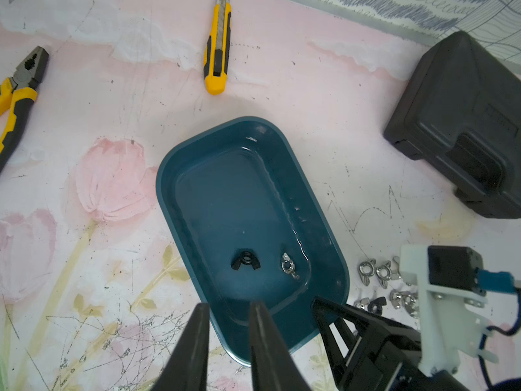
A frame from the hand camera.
To center the yellow utility knife on the tool axis, the gripper moves 1.9 centimeters to the left and 11.5 centimeters up.
The silver wing nut @ 289,265 is positioned to the gripper's right.
The gap from the gripper tips to the storage box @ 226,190 is around 22.3 centimeters.
Relative to my fingers, the black wing nut @ 246,265 is on my right.
The sideways correction needed to align the end effector with the black case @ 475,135 is 35.6 centimeters to the right.
The fingertips would come level with the silver wing nut @ 289,265 after a forward move of 17.0 centimeters.
